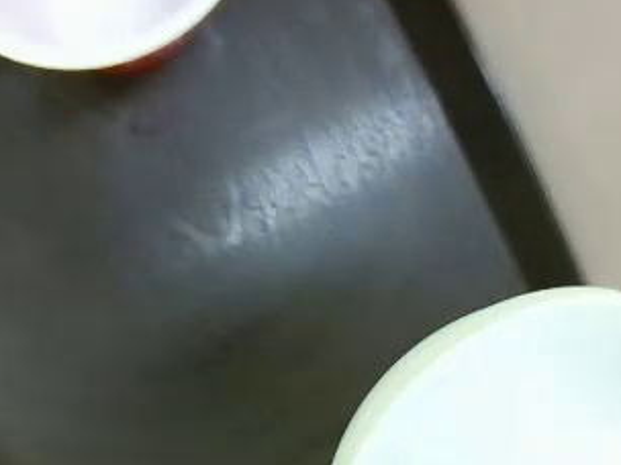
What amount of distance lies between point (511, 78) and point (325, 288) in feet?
0.429

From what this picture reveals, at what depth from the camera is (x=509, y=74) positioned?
1.086 ft

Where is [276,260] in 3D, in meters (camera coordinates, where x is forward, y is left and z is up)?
(0.304, 0.014, -0.011)

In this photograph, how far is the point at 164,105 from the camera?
0.292 meters

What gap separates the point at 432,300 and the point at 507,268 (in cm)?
4.0

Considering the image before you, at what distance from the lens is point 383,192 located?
0.313m

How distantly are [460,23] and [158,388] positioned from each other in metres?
0.206

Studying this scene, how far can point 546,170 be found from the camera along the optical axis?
339 mm

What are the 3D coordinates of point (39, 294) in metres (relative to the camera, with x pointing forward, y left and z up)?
(0.286, 0.110, -0.024)

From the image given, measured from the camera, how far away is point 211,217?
29.8 centimetres

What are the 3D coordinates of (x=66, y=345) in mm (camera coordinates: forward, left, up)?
(289, 100, -46)

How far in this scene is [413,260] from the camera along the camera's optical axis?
1.044 ft

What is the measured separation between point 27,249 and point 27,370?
0.164 feet

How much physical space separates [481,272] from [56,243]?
18.4cm

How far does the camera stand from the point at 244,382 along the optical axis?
0.305 meters

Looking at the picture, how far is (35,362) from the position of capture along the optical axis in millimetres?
287

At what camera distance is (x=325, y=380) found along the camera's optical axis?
31.3 cm

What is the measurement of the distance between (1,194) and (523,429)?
0.220 meters
